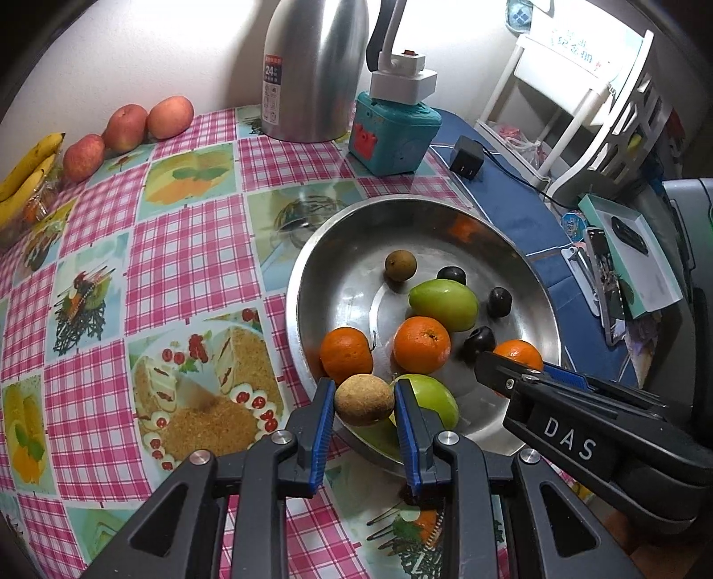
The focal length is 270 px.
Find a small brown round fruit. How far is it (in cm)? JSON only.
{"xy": [362, 399], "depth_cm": 10.6}
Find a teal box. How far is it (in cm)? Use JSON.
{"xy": [392, 135], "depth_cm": 23.4}
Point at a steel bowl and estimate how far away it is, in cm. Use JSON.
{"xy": [338, 282], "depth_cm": 20.8}
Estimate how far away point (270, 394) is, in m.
0.168
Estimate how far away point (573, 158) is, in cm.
52.7
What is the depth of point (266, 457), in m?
0.063
